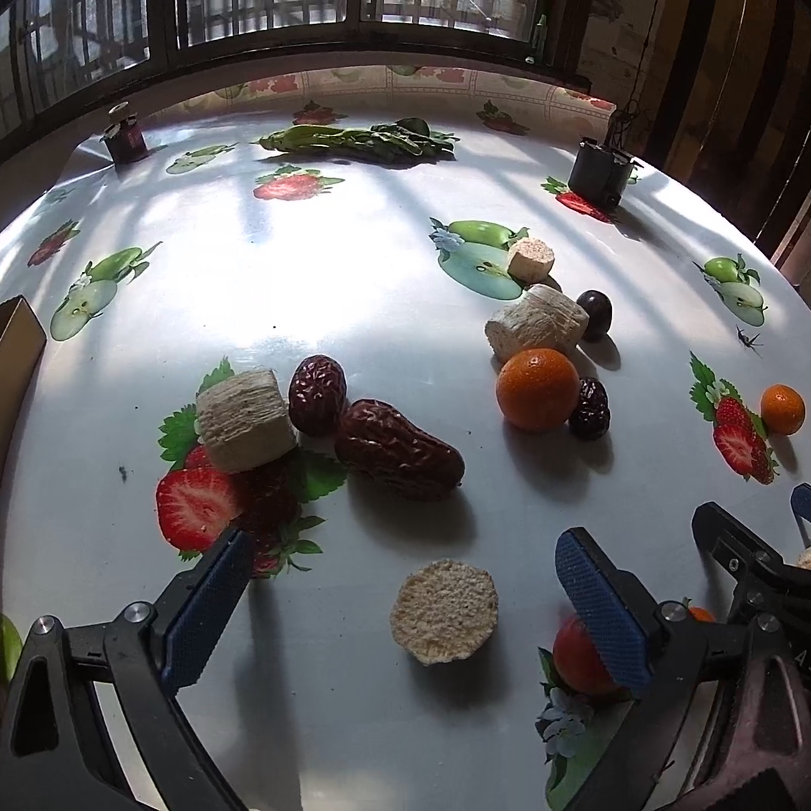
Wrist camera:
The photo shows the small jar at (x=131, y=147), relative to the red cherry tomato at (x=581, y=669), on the left.
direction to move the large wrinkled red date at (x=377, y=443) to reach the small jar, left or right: left
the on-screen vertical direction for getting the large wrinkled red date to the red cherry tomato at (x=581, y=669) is down
